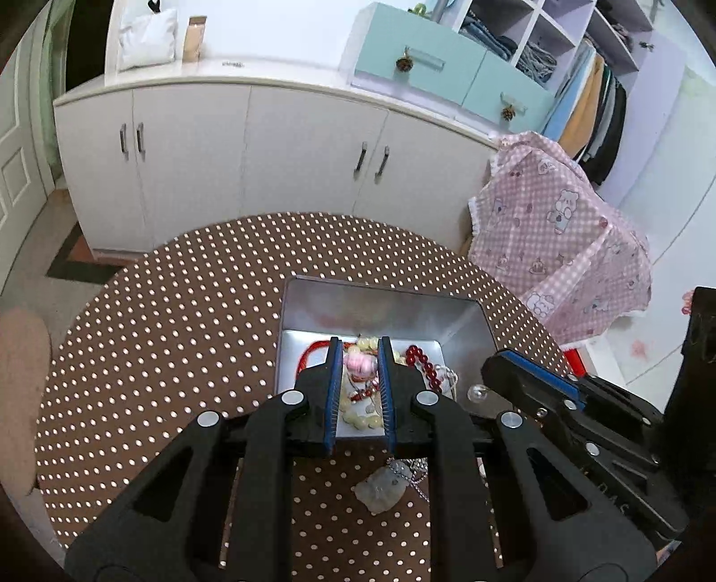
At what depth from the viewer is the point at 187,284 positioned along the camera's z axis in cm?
20.2

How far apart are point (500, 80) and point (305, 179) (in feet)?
2.400

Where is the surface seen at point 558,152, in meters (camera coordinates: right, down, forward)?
(0.711, -0.444, 0.731)

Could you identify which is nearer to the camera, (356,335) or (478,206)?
(356,335)

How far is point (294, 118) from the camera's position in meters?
0.633

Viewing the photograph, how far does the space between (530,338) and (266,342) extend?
29.0cm

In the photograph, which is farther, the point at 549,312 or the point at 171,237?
the point at 171,237

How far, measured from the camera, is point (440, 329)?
21.5 cm

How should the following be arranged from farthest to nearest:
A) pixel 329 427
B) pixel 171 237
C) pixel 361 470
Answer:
1. pixel 171 237
2. pixel 361 470
3. pixel 329 427

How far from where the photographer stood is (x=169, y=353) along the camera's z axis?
0.161m

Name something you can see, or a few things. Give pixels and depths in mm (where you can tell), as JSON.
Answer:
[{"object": "small pink charm", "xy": [360, 364]}, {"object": "rectangular metal tin", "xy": [470, 323], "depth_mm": 198}, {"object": "pink checked cloth", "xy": [560, 242], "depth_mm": 613}, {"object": "long white cabinet", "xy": [278, 152], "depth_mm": 701}]

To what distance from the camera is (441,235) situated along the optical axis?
1035 millimetres

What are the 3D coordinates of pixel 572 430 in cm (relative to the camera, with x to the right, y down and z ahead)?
(8.0, 5.8, 6.9)

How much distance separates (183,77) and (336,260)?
0.687 metres

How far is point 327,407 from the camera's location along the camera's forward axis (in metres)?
0.076

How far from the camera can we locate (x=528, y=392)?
9.6 centimetres

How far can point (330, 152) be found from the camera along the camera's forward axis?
28.64 inches

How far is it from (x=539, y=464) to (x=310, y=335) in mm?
180
